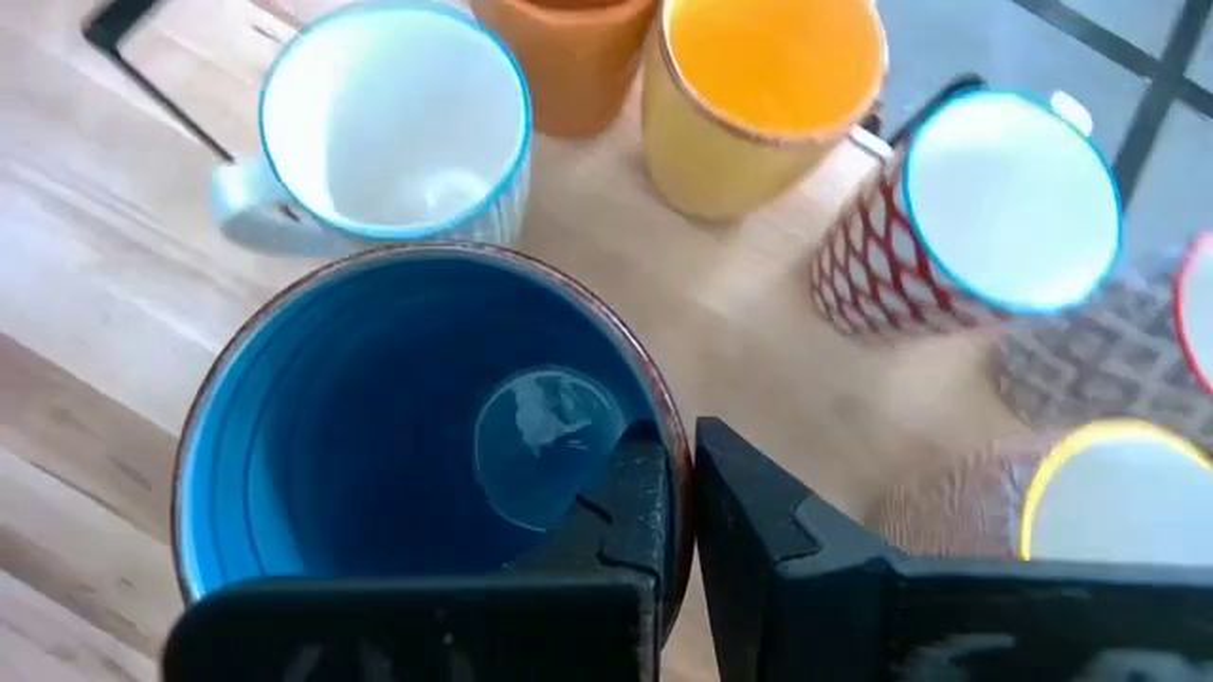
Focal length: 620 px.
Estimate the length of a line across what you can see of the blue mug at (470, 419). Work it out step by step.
True size ~ 8.0 cm
Opposite edges: (185, 424), (675, 416)
Size in the image = sqrt((675 - 185)**2 + (424 - 416)**2) = 490 px
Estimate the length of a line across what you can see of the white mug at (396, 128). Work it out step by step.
True size ~ 8.5 cm
Opposite edges: (256, 128), (529, 128)
Size in the image = 529 - 256 = 273 px
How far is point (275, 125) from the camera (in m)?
0.193
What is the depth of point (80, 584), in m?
0.290
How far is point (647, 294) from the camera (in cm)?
30.5
